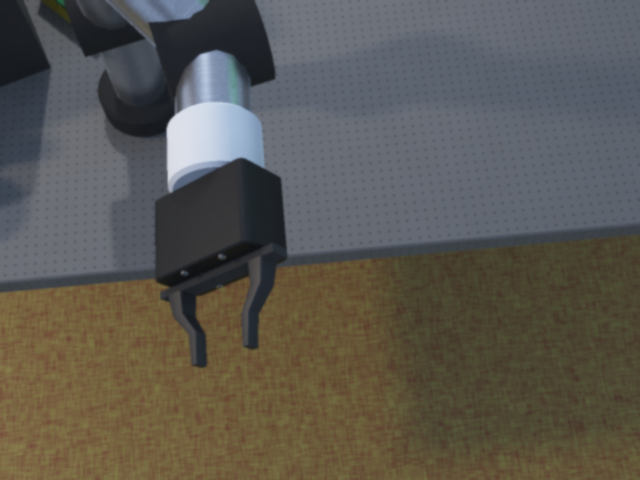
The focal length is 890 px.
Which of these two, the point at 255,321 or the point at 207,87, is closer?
the point at 255,321

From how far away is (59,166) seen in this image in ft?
3.134

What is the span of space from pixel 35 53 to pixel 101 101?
101mm

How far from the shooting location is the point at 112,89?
0.951 meters

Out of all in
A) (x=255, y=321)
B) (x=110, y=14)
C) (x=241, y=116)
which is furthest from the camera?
(x=110, y=14)

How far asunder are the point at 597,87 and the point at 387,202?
0.275 m

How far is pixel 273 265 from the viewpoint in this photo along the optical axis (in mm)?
563

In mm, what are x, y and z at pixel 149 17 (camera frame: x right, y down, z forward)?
(-123, -160, 637)

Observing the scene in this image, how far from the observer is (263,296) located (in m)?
0.557

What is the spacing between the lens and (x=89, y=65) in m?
1.006

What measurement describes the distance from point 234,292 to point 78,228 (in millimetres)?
849

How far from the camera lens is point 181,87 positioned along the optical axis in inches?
24.83

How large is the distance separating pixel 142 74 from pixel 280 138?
0.536ft

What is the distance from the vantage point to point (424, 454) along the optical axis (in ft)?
5.356

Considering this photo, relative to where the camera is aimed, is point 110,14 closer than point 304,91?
Yes

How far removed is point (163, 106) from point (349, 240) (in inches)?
9.63

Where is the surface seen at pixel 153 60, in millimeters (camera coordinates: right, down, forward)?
(-168, -181, 895)

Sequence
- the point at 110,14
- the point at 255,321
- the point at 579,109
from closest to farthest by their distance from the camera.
the point at 255,321
the point at 110,14
the point at 579,109

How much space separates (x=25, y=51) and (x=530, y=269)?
1128 mm

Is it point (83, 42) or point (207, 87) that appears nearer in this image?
point (207, 87)

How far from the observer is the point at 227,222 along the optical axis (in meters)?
0.564

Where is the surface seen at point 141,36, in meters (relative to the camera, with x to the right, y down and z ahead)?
(-0.167, -0.191, 0.830)

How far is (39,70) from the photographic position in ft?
3.282
